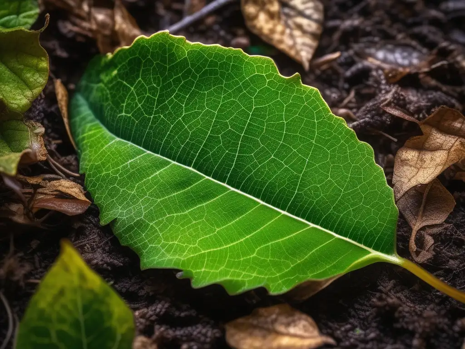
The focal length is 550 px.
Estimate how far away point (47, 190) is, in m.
0.123
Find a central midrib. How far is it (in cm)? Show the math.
Position in the image: (215, 181)
Endpoints: (78, 95), (397, 262)
Apparent span = √((397 − 78)² + (262 − 95)²) = 360 px
Physical span ≈ 7.6 cm
Depth = focal length × physical span / apparent span = 550 × 7.6 / 360 = 11.6 cm
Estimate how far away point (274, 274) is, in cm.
11.2
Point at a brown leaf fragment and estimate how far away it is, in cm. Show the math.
Position in the image: (425, 212)
Endpoints: (415, 260), (433, 180)
Apparent span = √((433 − 415)² + (260 − 180)²) = 82 px
Physical span ≈ 1.8 cm
Depth = focal length × physical span / apparent span = 550 × 1.8 / 82 = 12.1 cm
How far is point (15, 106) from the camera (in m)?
0.122
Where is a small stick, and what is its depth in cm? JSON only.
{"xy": [61, 167], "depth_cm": 13.0}
